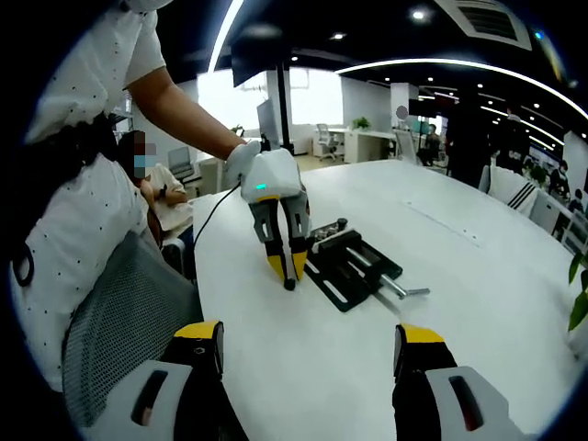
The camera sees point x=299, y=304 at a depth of 27.3 centimetres.
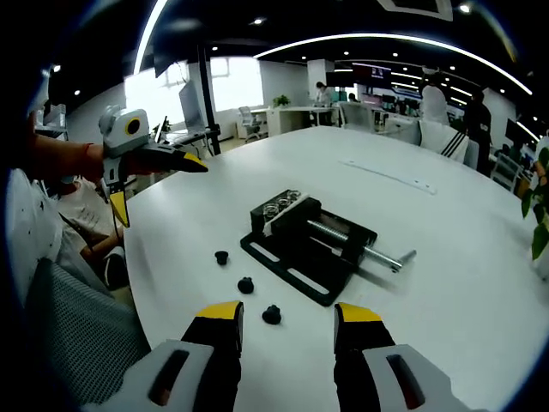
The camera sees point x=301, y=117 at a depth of 365.5 centimetres.
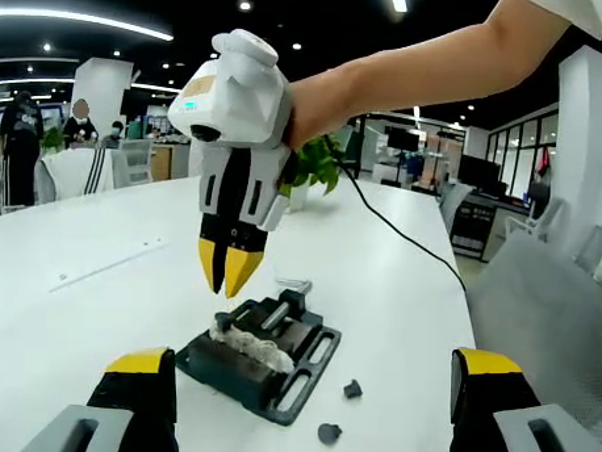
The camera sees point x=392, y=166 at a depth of 517.6 centimetres.
